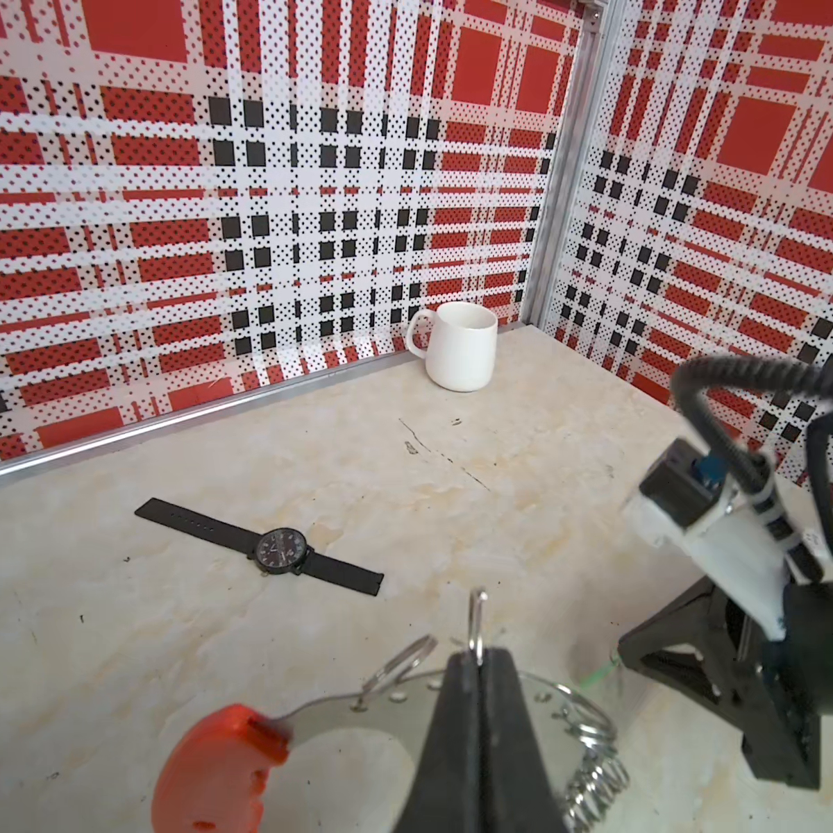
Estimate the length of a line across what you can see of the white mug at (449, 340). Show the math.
Actual size ≈ 11.0 cm
Opposite edges: (446, 387), (453, 301)
Size in the image = sqrt((453 - 446)^2 + (387 - 301)^2) = 86 px
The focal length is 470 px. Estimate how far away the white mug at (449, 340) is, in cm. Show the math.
Distance = focal length * actual size / size in the image = 470 * 11.0 / 86 = 60.1 cm
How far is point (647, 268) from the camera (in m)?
0.73
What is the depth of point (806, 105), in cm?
53.8
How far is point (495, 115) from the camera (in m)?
0.64
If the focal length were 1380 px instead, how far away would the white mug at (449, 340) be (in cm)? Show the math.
Distance = focal length * actual size / size in the image = 1380 * 11.0 / 86 = 176.5 cm
